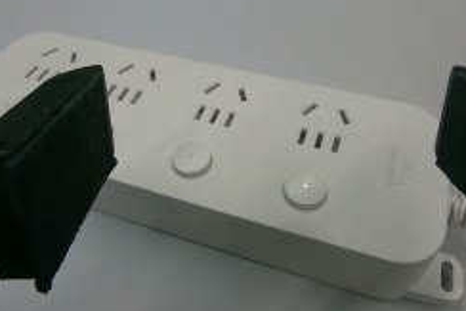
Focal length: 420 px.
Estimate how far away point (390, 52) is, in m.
0.233
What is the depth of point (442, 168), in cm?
10.0
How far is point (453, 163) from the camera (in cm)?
9.6
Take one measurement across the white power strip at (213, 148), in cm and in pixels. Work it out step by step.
Physical size ≈ 7.4 cm
Edge pixels: (194, 242), (230, 70)
Size in pixels = √((230 - 194)² + (242 - 70)²) = 176 px
